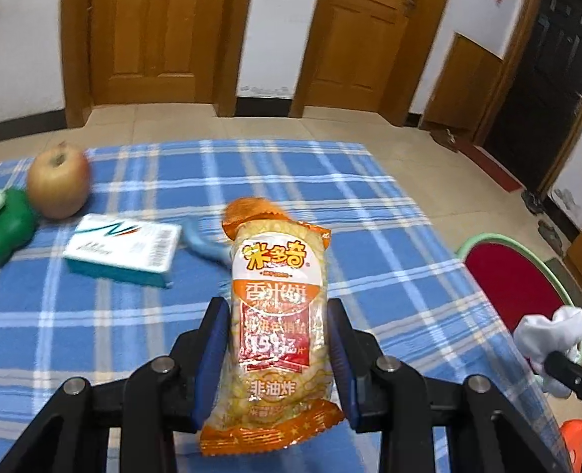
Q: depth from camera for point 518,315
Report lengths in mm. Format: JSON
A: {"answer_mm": 413}
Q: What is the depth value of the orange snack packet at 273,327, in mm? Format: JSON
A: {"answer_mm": 106}
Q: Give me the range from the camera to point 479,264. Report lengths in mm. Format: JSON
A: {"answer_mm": 402}
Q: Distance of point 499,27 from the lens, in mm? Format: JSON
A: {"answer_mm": 1708}
